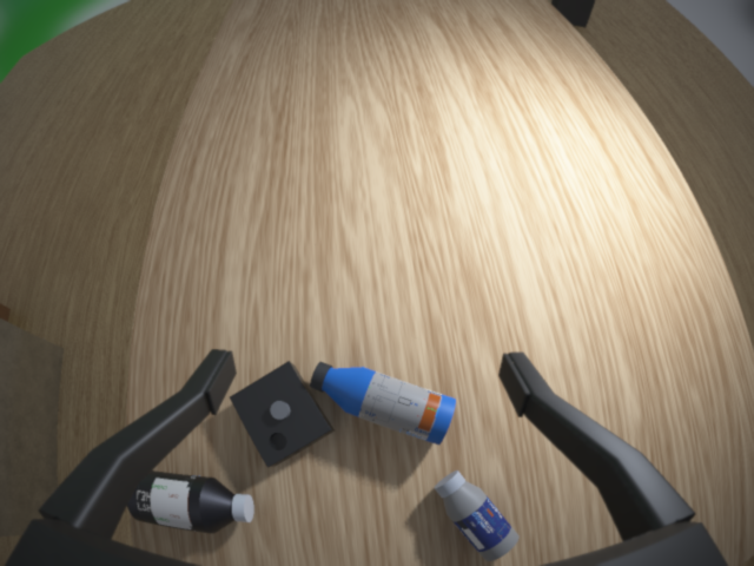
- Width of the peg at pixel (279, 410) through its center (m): 0.019 metres
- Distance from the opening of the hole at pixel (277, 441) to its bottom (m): 0.009 metres
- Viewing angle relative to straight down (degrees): 24 degrees
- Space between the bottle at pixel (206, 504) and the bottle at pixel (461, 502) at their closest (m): 0.189 metres
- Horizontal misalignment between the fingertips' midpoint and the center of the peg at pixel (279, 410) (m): 0.099 metres
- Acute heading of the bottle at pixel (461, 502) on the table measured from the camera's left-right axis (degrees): 54 degrees
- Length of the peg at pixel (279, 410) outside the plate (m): 0.007 metres
